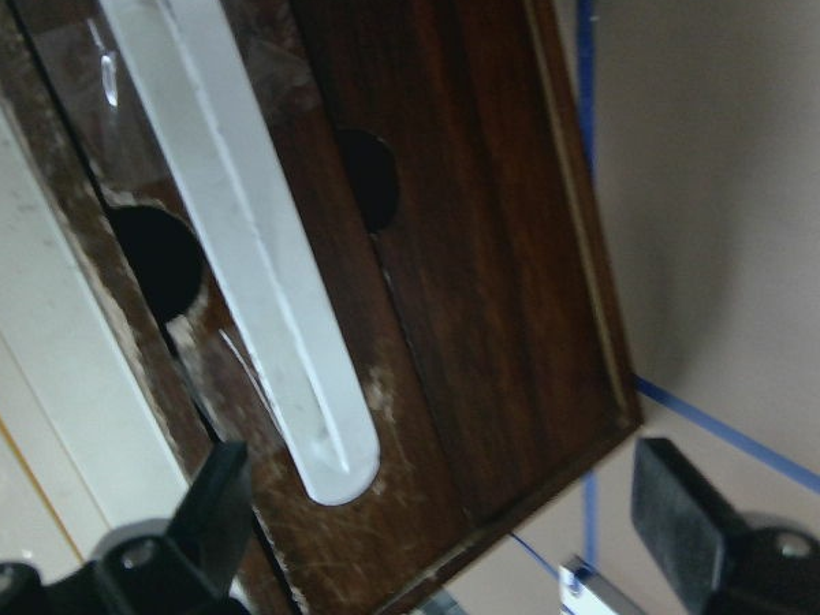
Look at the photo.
Operator: is the white bar handle at (159, 3) more right than the gripper fingers
Robot: nope
Operator: vertical gripper-frame offset to the white bar handle at (159, 3) in cm? A rough figure will do. Count up as positive.
Robot: 11
Operator: how far till the fingertips are even with the white bar handle at (159, 3)
Measure in cm. A rough figure will do.
Robot: 3
